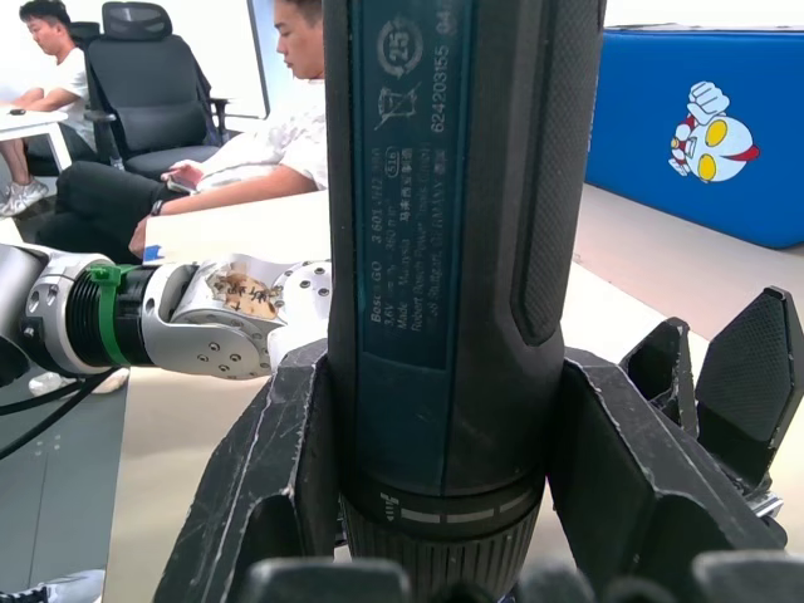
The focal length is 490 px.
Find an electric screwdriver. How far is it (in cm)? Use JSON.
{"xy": [461, 99], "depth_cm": 5.6}
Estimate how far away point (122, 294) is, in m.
0.24
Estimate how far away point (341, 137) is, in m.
0.06
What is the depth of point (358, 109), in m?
0.06
